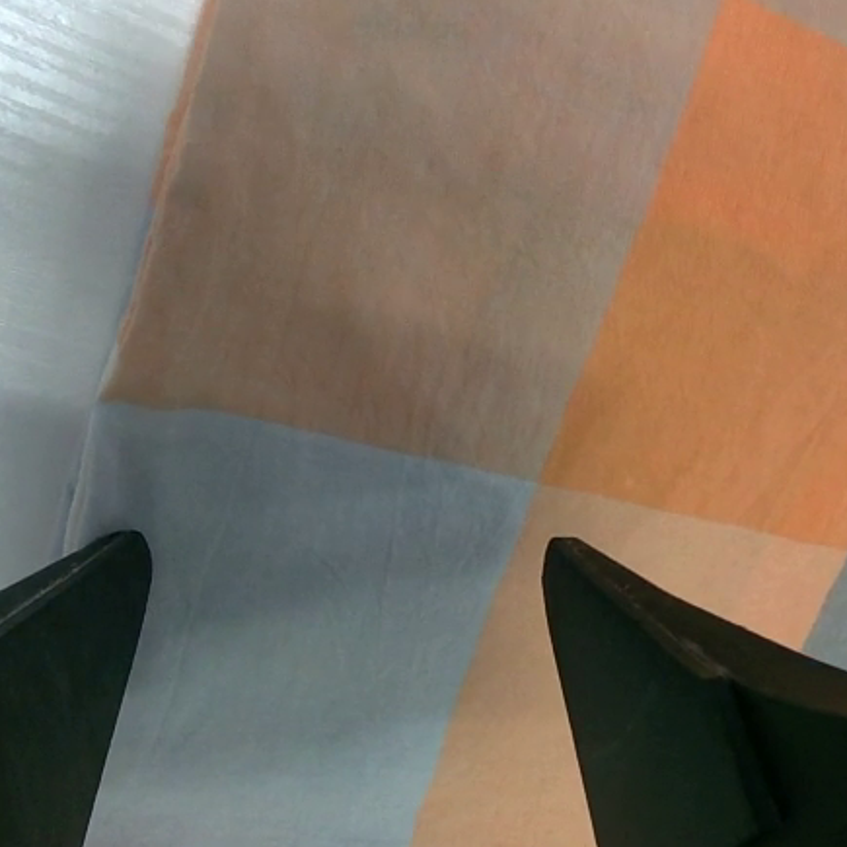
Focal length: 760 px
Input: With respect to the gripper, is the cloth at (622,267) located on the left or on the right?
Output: Right.
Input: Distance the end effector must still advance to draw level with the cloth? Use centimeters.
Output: About 5.1 cm.
